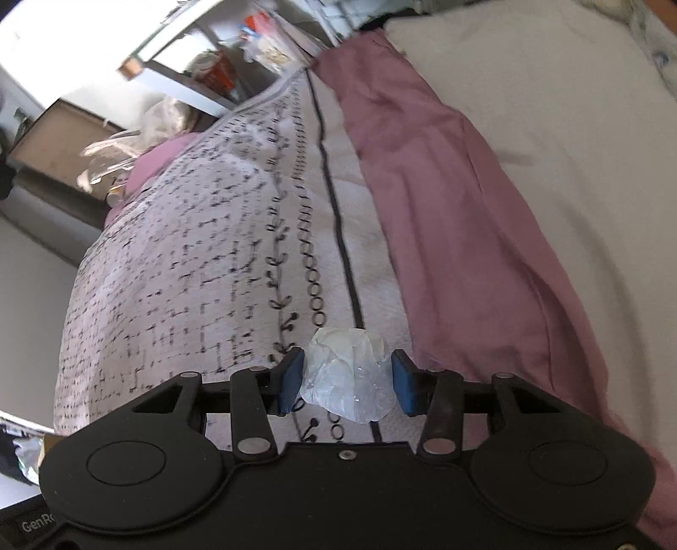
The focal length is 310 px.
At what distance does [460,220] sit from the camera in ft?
0.54

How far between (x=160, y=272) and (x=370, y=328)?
0.27 metres

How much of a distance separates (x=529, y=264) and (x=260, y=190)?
0.26 meters

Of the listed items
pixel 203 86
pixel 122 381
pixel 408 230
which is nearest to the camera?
pixel 408 230

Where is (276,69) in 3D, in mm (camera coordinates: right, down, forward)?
(-185, -545, 674)

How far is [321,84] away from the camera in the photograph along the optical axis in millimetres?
349

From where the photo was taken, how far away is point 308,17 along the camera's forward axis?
67.6 centimetres

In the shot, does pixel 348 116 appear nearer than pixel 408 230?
No

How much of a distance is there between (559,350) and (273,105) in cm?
43.7

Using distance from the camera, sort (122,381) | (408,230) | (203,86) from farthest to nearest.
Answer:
(203,86) > (122,381) > (408,230)

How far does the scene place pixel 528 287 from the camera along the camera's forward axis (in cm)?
13.0

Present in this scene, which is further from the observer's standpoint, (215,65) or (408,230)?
(215,65)

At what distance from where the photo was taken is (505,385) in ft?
0.26

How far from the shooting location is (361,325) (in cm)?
19.7

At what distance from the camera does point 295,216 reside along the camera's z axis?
0.26m

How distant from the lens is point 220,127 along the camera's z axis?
0.43 m

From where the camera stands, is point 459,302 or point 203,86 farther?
point 203,86

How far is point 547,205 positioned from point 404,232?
100 millimetres

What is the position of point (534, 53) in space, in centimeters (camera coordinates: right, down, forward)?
(20.6, -24.9, 23.5)

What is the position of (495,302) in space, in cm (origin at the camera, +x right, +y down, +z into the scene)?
(7.0, 1.1, 13.9)

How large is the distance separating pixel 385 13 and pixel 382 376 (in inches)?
38.85

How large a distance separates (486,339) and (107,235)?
0.70 metres

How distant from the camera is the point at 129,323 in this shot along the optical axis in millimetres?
327
